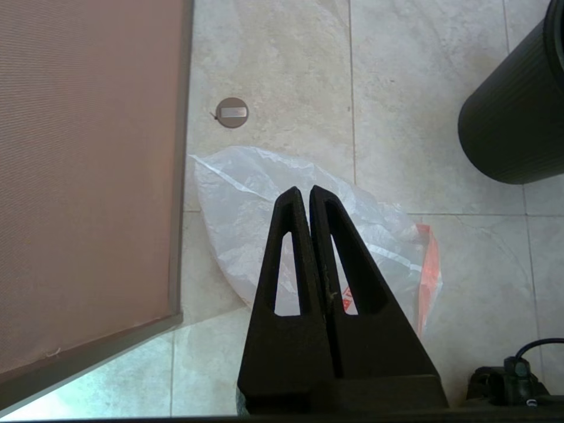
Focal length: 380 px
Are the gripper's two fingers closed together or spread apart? The gripper's fingers are closed, with their tips nearly touching.
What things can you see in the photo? Clear plastic bag, dark bin, small round brown object, brownish-pink panel, black gripper, black device with a cable, tiled floor.
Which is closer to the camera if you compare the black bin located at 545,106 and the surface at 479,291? the black bin located at 545,106
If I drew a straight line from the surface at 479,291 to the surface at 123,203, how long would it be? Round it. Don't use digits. fifty-nine centimetres
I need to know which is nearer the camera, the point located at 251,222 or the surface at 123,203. the surface at 123,203
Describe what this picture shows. A black gripper points down over a clear plastic bag with a reddish strip on a tiled floor, with a dark bin to the right and a large brownish-pink panel to the left.
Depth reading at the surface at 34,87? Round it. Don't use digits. twenty-seven centimetres
